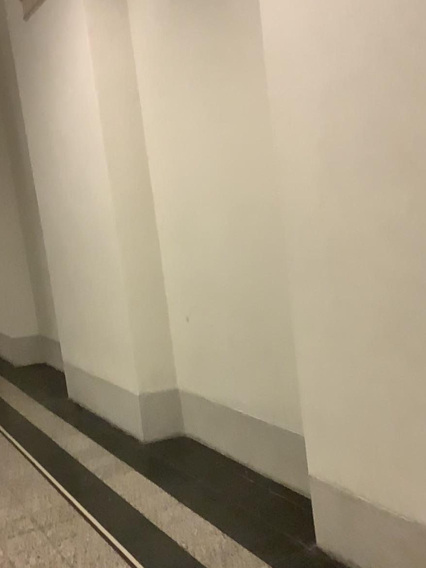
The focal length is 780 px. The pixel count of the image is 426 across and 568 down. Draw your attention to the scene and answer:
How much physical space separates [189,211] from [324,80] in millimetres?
1739

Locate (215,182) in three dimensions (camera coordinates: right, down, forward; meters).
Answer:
(0.01, -0.50, 3.90)

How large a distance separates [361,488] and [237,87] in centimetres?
185

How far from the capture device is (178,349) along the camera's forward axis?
4.62 metres

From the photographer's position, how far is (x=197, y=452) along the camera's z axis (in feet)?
14.5

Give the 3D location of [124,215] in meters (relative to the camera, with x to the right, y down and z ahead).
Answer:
(-0.53, -0.41, 4.61)

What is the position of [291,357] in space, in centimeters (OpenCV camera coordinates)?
(35, 32, 344)

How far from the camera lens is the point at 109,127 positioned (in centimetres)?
457

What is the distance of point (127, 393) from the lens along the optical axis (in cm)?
473

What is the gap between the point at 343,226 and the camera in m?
2.61

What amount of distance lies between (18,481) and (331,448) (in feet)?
6.90

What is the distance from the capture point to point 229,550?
10.1 ft

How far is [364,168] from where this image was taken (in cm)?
246

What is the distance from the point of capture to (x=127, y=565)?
305cm

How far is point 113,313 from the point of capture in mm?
4751

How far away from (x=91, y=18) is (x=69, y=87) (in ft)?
1.57
